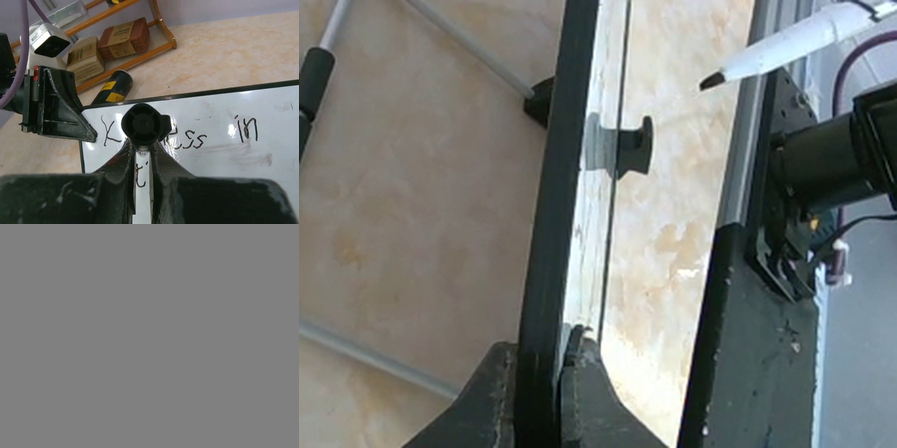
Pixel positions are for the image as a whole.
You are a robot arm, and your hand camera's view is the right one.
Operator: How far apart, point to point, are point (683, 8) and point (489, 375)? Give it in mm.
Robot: 439 mm
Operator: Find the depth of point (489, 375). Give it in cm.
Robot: 12.0 cm
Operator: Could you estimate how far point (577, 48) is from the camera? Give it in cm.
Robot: 11.8 cm
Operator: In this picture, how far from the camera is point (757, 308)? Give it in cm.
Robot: 48.0 cm
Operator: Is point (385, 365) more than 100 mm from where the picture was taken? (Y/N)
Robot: Y
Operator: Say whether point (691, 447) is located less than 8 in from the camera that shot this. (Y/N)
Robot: N
